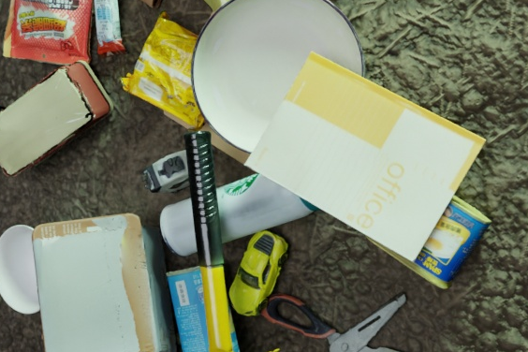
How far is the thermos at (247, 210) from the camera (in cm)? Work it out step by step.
Edges: (163, 241), (299, 196)
Real size parallel to the image plane: about 16.5 cm
Apparent size = sqrt((299 - 163)^2 + (241 - 196)^2) = 143 px
Focal length: about 860 px
Depth = focal length * real size / apparent size = 860 * 16.5 / 143 = 99.2 cm
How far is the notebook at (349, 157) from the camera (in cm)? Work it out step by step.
Edges: (281, 103), (450, 202)
Real size parallel to the image plane: about 20.6 cm
Apparent size = sqrt((450 - 281)^2 + (202 - 103)^2) = 196 px
Depth = focal length * real size / apparent size = 860 * 20.6 / 196 = 90.4 cm
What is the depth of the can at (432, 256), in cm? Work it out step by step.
Edges: (372, 240), (444, 288)
Real size parallel to the image plane: about 9.1 cm
Apparent size = sqrt((444 - 372)^2 + (288 - 240)^2) = 87 px
Depth = focal length * real size / apparent size = 860 * 9.1 / 87 = 90.0 cm
